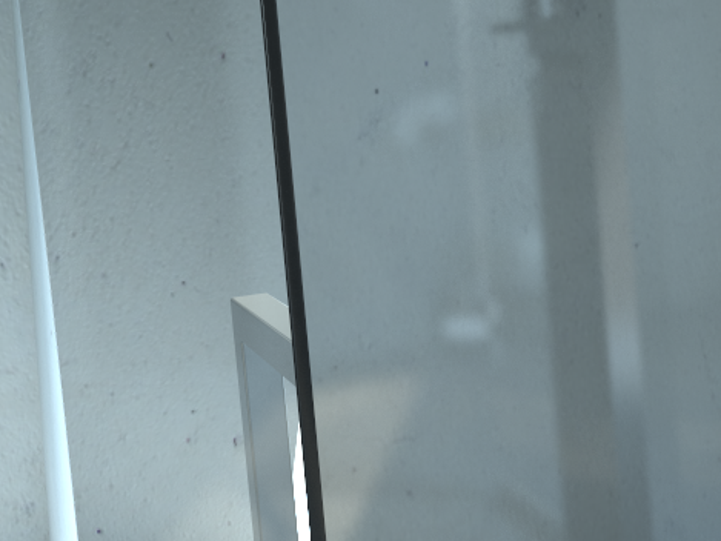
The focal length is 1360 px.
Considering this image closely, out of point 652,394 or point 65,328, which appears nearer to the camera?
point 65,328

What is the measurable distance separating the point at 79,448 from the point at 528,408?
2.05ft

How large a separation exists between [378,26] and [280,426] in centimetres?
127

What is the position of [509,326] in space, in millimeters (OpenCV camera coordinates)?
(194, 73, 1776)

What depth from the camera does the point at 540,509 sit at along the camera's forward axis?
1.82 meters

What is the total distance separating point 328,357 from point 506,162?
1.11 feet

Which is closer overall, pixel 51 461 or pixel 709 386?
pixel 709 386

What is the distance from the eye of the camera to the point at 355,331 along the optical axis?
1716 mm

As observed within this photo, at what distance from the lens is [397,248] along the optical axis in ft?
5.64

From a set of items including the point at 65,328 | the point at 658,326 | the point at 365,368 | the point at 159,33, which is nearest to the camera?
the point at 159,33

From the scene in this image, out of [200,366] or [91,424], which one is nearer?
[200,366]

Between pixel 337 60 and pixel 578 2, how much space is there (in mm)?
336

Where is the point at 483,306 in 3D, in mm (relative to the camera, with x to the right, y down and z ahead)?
(159, 46, 1762)

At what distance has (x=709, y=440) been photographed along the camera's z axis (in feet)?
6.18

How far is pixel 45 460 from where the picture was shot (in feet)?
7.50

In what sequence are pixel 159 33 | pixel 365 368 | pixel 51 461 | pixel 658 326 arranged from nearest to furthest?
pixel 159 33 → pixel 365 368 → pixel 658 326 → pixel 51 461

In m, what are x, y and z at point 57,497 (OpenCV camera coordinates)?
(-0.43, 0.32, 2.01)

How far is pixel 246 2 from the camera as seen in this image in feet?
1.38

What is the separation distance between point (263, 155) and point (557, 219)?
4.54 feet

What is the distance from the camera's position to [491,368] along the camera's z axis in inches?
69.9

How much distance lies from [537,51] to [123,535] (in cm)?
93

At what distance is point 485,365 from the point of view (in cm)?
177

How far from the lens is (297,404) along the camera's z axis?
1.38 ft
